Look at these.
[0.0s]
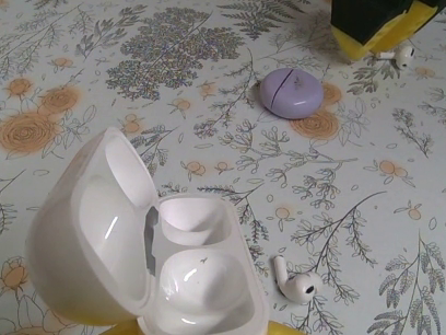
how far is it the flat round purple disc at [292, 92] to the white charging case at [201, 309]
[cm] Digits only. 28.0
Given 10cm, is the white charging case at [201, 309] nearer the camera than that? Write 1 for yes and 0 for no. 1
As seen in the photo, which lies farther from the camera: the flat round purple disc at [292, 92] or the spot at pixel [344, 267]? flat round purple disc at [292, 92]
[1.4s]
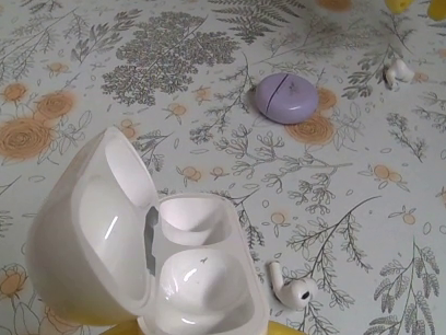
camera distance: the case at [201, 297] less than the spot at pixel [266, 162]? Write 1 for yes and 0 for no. 1
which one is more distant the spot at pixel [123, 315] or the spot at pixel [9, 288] spot at pixel [9, 288]
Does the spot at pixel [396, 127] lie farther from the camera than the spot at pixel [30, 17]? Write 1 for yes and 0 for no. 0
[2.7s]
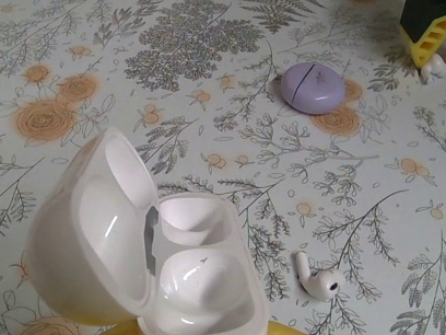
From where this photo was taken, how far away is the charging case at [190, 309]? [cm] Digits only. 7.1
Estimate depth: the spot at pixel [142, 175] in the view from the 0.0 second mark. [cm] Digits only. 9.9
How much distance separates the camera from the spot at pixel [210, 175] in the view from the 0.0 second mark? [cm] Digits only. 29.6
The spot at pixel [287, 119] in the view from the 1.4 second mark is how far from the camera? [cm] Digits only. 33.6
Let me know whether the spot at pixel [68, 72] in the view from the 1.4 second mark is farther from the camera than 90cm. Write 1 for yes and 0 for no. 0
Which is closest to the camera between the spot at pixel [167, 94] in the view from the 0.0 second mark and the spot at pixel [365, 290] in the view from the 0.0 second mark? spot at pixel [365, 290] in the view from the 0.0 second mark
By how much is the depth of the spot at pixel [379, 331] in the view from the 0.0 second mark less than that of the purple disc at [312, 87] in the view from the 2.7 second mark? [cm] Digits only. 9.9
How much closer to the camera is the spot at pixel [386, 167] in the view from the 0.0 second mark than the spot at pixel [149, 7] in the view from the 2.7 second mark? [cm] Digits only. 10.5
